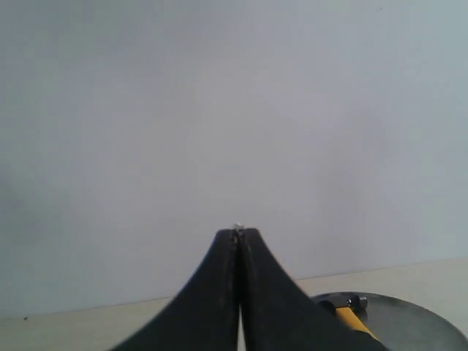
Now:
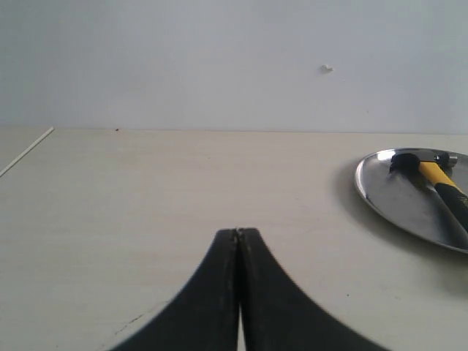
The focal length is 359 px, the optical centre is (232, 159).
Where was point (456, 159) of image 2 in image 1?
[366, 300]
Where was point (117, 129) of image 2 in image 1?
[26, 318]
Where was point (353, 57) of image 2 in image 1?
[259, 214]
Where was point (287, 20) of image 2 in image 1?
[196, 189]
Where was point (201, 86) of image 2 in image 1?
[120, 257]
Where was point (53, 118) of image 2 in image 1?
out of view
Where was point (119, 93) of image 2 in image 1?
[30, 277]
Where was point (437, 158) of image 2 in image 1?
[350, 301]
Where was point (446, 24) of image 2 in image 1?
[327, 181]
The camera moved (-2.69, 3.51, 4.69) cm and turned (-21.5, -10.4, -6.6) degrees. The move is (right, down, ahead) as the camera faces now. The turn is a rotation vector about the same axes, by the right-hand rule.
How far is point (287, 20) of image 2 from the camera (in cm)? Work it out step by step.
Same point in image 1: (196, 189)
Lens distortion: small
With the camera's turn undone = (196, 189) rotated by (21.5, 10.4, 6.6) degrees = (267, 50)
Disparity in y = 50 - 20 = 30 px
Pixels from centre = 50 - 159 = -109 px
Depth = (focal length * move down - pixels from centre * move ahead) / disparity = (359 * 3.51 - (-109) * 4.69) / 30 = (1260.09 - (-511.21)) / 30 = 1771.3 / 30 = 59.0 cm
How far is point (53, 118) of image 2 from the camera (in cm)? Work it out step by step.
Same point in image 1: out of view, so can't triangulate
Depth by eye: about 69.5 cm
